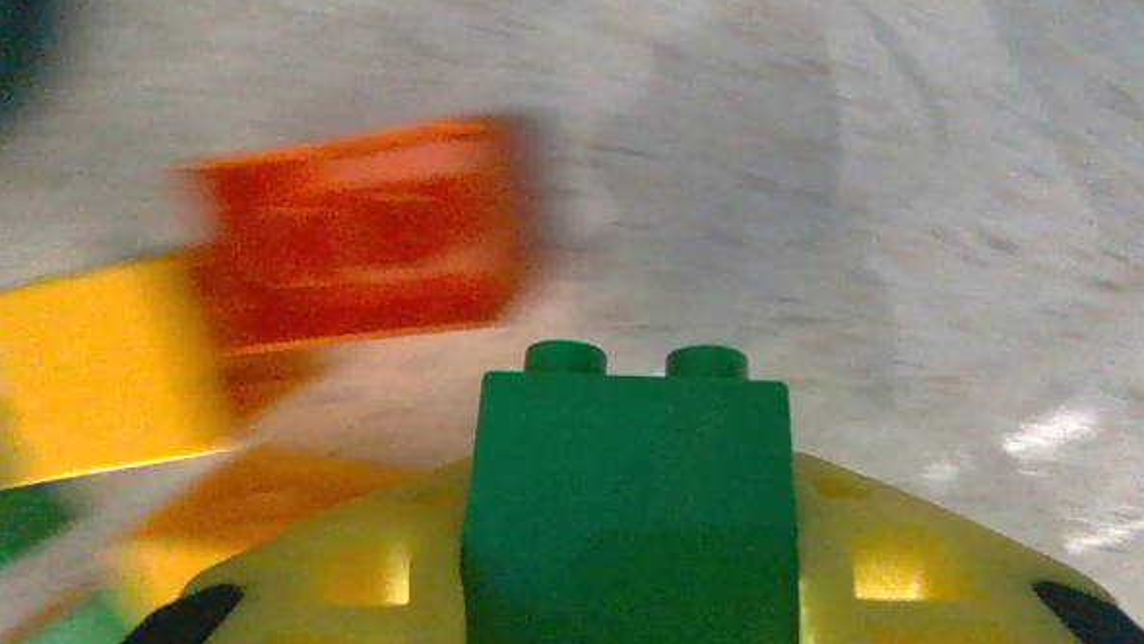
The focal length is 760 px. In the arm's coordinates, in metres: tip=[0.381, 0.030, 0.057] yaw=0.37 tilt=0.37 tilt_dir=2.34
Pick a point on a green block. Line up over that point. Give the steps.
Green block: at (629, 526)
Going straight down, the gripper lands at: (632, 501)
Gap right in the image ~ 0.002 m
Gap up in the image ~ 0.009 m, ignoring height (the point only appears below the landing spot because of the viewpoint)
Image right, in the arm's axes = (cos(yaw), sin(yaw)) = (cos(0.37), sin(0.37)) = (0.932, 0.362)
Image up, in the arm's axes = (-sin(yaw), cos(yaw)) = (-0.362, 0.932)
Move = gap right * image right + gap up * image up = 0.002 * (0.932, 0.362) + 0.009 * (-0.362, 0.932) = (-0.001, 0.009) m
Target = tip + move = (0.381, 0.030) + (-0.001, 0.009) = (0.380, 0.039) m
Distance to move = sqrt((-0.001)**2 + 0.009**2) = 0.009 m
Lined up before moving (within 0.02 m)? 0.009 < 0.02, so yes
